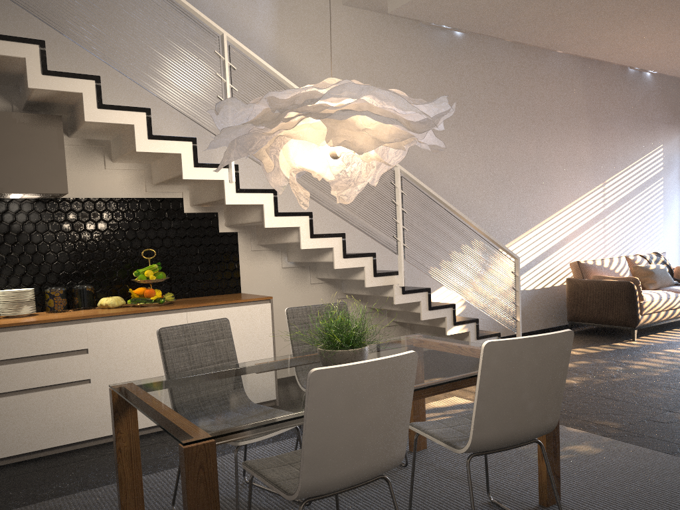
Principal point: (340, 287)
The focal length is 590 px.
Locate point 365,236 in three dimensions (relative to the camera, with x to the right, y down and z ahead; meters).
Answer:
(0.26, -0.51, 5.88)

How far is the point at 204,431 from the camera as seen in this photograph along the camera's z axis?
1.87 m

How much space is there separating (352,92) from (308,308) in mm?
1669

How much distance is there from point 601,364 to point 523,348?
13.0 ft

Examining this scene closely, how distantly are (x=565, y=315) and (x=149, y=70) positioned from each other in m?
6.03

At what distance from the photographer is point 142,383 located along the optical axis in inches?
102

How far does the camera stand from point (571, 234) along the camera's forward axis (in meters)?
7.72

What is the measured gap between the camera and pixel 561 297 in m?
7.66

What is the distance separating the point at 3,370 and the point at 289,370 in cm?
207

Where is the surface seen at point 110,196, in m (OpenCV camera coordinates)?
(-1.77, -0.70, 4.53)

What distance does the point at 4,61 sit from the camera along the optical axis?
3.59m

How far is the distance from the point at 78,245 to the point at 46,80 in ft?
4.34

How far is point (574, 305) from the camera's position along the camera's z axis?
23.9 ft

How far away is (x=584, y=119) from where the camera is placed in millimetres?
7779

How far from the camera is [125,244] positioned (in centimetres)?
459

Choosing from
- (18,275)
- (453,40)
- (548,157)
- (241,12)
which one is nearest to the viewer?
(18,275)

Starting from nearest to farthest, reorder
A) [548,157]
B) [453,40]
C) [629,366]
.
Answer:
1. [629,366]
2. [453,40]
3. [548,157]

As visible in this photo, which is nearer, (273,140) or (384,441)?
(384,441)

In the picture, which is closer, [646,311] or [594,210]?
[646,311]

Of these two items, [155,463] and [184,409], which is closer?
[184,409]

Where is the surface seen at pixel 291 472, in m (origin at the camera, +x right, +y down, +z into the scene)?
(-0.18, 0.68, 2.17)

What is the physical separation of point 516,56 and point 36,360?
240 inches

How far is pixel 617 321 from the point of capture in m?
6.83
